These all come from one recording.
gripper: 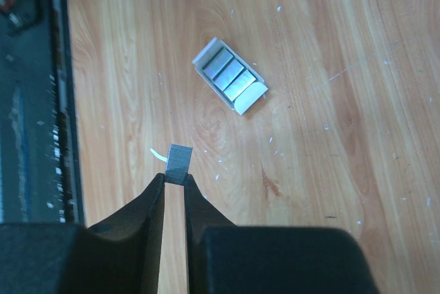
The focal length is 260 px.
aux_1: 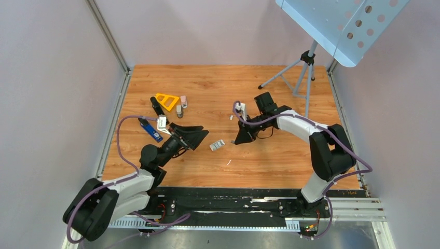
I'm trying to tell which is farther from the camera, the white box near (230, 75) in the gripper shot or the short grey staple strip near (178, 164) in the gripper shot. white box
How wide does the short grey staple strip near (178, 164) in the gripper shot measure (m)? 0.013
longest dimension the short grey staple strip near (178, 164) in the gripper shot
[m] 0.021
